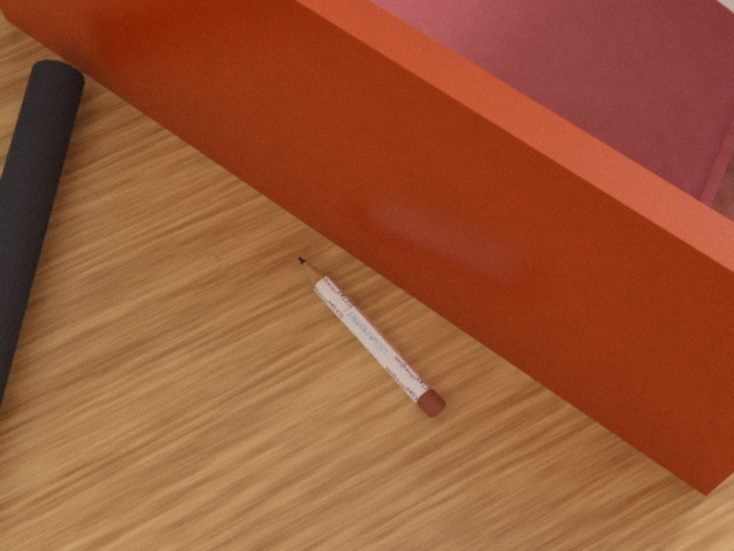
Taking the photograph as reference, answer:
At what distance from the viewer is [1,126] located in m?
0.54

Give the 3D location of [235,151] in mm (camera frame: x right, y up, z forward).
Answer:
(-58, 55, 506)

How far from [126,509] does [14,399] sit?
7.0cm

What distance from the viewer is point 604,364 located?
1.413ft

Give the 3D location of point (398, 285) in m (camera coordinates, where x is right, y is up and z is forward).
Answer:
(0.014, -0.004, 0.506)

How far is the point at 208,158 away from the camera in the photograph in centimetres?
53.5

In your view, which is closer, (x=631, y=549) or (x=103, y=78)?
(x=631, y=549)

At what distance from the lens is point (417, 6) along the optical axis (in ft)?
1.84

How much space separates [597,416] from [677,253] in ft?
0.51

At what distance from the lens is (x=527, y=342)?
0.46m

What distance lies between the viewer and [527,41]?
55.3 centimetres

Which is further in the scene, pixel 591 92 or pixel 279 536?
pixel 591 92

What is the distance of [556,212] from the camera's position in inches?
14.26

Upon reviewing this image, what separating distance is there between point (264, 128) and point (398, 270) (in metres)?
0.09

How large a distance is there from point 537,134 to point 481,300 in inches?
5.04

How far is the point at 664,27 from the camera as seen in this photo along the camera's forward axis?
0.56 m

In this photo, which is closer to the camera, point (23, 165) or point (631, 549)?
point (631, 549)
